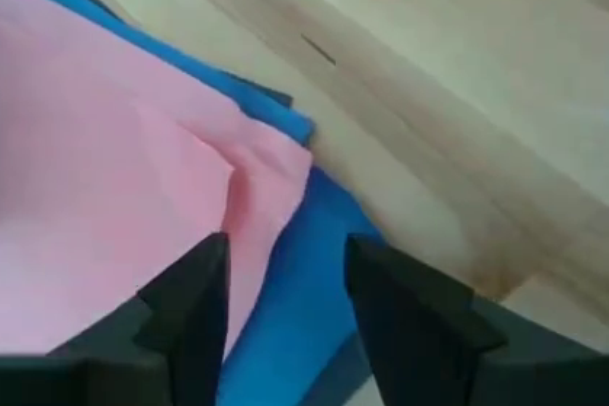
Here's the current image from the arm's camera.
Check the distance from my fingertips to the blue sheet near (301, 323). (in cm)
about 2.1 cm

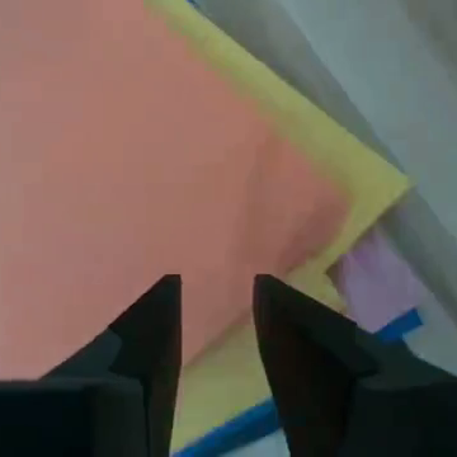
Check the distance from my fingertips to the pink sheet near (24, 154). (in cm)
about 10.7 cm

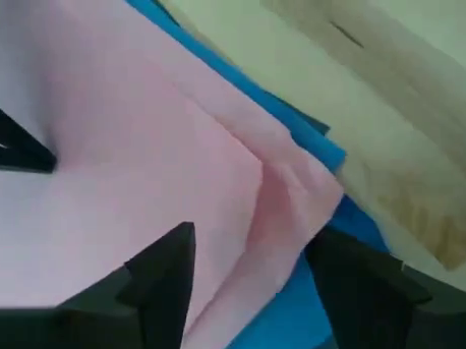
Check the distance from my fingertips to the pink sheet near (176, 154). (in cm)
about 5.3 cm

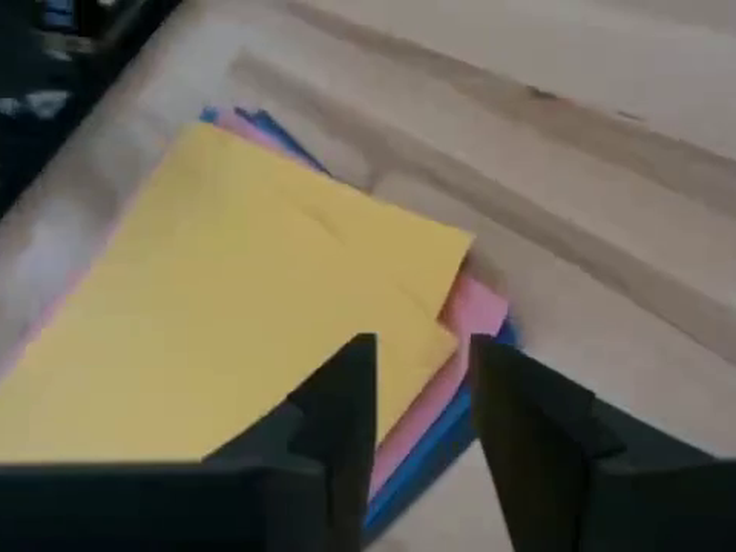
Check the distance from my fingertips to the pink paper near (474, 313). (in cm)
about 7.1 cm

